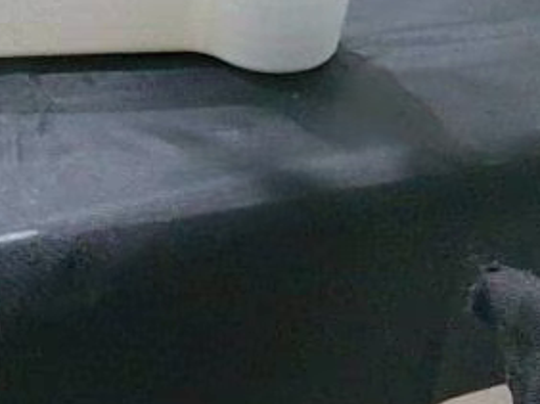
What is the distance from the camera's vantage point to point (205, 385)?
0.234 metres

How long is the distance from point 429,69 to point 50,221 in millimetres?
153

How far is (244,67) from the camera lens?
27.8 centimetres

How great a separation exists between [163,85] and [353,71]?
0.228 ft

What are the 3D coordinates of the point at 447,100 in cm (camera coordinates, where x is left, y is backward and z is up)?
(-6.0, -27.5, 3.4)

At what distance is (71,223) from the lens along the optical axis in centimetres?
21.3

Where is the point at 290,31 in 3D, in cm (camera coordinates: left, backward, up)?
(-0.6, -27.1, 5.8)

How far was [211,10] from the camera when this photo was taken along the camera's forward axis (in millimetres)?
272

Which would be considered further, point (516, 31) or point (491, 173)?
point (516, 31)

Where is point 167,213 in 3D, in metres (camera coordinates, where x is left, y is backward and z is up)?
(0.030, -0.220, -0.004)

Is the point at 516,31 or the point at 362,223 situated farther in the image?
the point at 516,31

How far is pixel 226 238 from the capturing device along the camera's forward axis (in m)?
0.222

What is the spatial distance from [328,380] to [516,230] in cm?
7.7

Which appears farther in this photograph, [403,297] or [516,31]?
[516,31]

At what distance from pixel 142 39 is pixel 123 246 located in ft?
0.313

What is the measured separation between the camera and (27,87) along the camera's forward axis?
0.263 m

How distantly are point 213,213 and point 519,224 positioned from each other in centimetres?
10.2

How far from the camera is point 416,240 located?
24.2cm

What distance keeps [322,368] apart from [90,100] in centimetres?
11.7

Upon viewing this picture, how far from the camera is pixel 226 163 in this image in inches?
9.34

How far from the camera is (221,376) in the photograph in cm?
23.5
